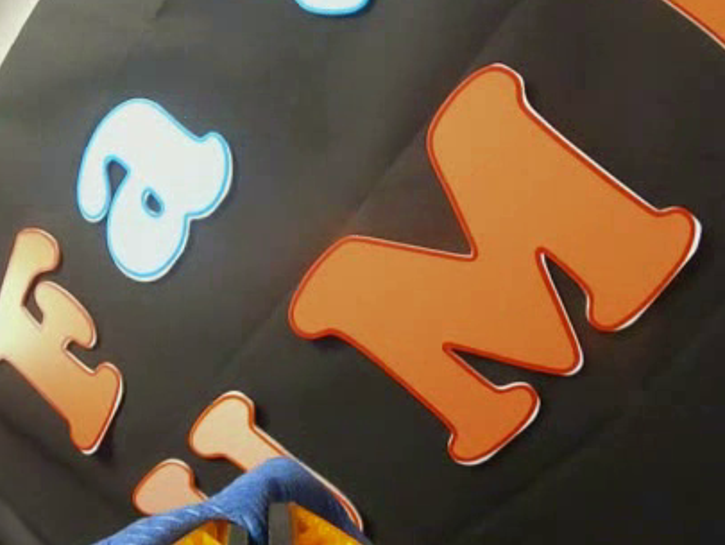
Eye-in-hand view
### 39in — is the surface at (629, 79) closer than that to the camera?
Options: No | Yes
Yes

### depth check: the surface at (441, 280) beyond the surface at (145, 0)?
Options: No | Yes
No

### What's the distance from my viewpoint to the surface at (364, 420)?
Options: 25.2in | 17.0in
25.2in

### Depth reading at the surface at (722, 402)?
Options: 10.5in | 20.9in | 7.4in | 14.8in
20.9in

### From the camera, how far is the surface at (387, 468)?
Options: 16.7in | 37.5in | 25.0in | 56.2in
25.0in

